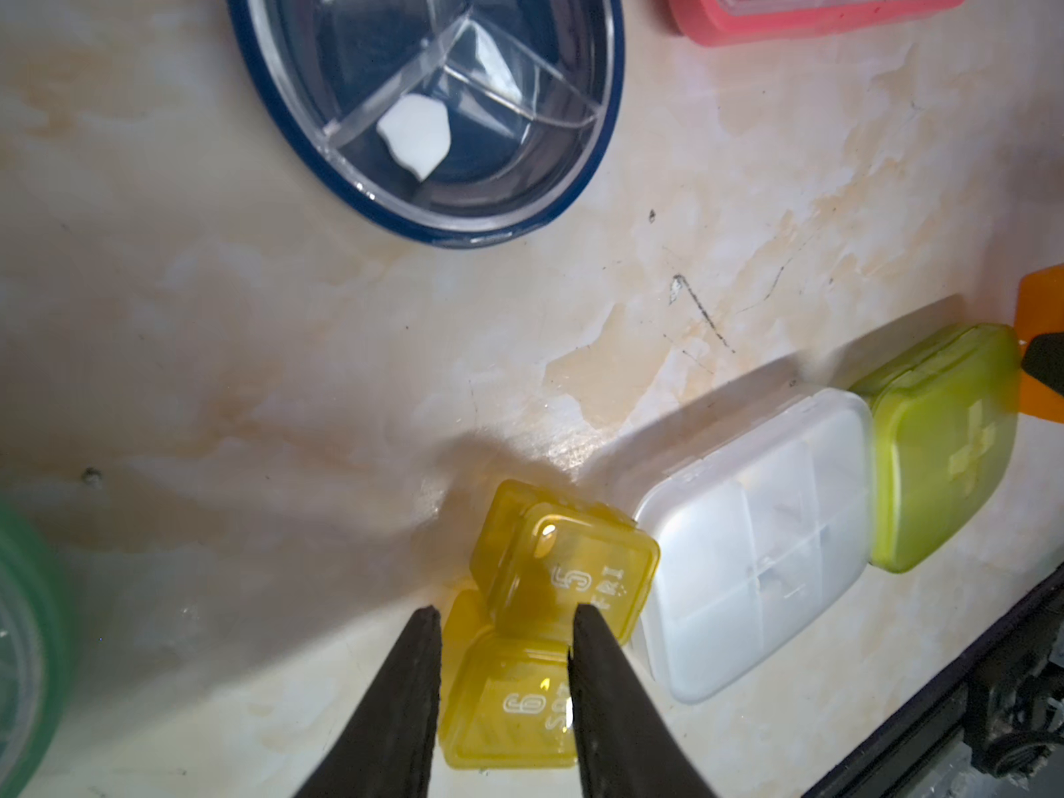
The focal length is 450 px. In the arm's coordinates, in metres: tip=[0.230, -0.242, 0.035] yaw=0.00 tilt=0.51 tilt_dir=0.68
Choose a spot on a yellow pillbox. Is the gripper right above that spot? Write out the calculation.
Yellow pillbox: at (507, 712)
Spot straight below the gripper: (492, 631)
Error right in the picture ≈ 0.002 m
Error up in the picture ≈ -0.018 m
Picture right, in the arm's axes = (cos(yaw), sin(yaw)) = (cos(0.00), sin(0.00)) = (1.000, 0.000)
Picture up, in the arm's axes = (-sin(yaw), cos(yaw)) = (0.000, 1.000)
Move = error right · picture right + error up · picture up = 0.002 · (1.000, 0.000) + (-0.018) · (0.000, 1.000) = (0.002, -0.018) m
New position = tip + move = (0.230, -0.242) + (0.002, -0.018) = (0.232, -0.260) m
Distance to move = √(0.002² + (-0.018)²) = 0.018 m
Lined up (within 0.02 m)? 0.018 < 0.02, so yes
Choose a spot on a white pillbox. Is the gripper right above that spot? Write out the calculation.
White pillbox: at (749, 546)
Spot straight below the gripper: (492, 631)
Error right in the picture ≈ 0.082 m
Error up in the picture ≈ 0.001 m
Picture right, in the arm's axes = (cos(yaw), sin(yaw)) = (cos(0.00), sin(0.00)) = (1.000, 0.000)
Picture up, in the arm's axes = (-sin(yaw), cos(yaw)) = (0.000, 1.000)
Move = error right · picture right + error up · picture up = 0.082 · (1.000, 0.000) + 0.001 · (0.000, 1.000) = (0.082, 0.001) m
New position = tip + move = (0.230, -0.242) + (0.082, 0.001) = (0.312, -0.241) m
Distance to move = √(0.082² + 0.001²) = 0.082 m
Lined up (within 0.02 m)? 0.082 ≥ 0.02, so no
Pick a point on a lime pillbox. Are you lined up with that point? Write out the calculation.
Lime pillbox: at (942, 443)
Spot straight below the gripper: (492, 631)
Error right in the picture ≈ 0.178 m
Error up in the picture ≈ 0.019 m
Picture right, in the arm's axes = (cos(yaw), sin(yaw)) = (cos(0.00), sin(0.00)) = (1.000, 0.000)
Picture up, in the arm's axes = (-sin(yaw), cos(yaw)) = (0.000, 1.000)
Move = error right · picture right + error up · picture up = 0.178 · (1.000, 0.000) + 0.019 · (0.000, 1.000) = (0.178, 0.019) m
New position = tip + move = (0.230, -0.242) + (0.178, 0.019) = (0.408, -0.223) m
Distance to move = √(0.178² + 0.019²) = 0.179 m
Lined up (within 0.02 m)? 0.179 ≥ 0.02, so no
